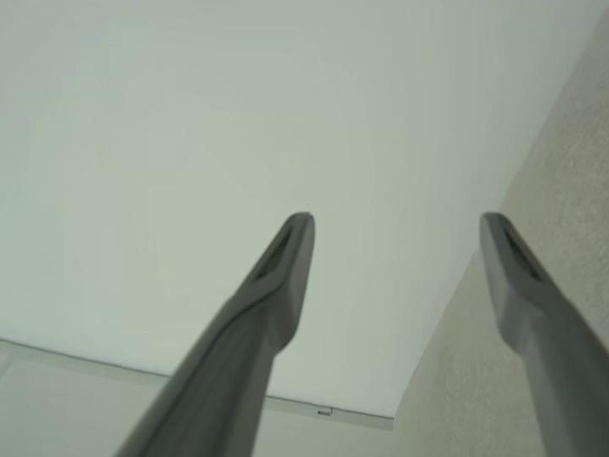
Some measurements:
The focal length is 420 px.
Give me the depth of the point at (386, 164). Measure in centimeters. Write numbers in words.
Sixty-six centimetres
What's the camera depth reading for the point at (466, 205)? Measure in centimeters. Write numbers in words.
Sixty-seven centimetres
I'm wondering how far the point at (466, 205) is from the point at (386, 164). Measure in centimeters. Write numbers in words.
Sixteen centimetres
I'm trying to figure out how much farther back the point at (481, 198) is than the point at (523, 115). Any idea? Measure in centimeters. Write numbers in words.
Ten centimetres
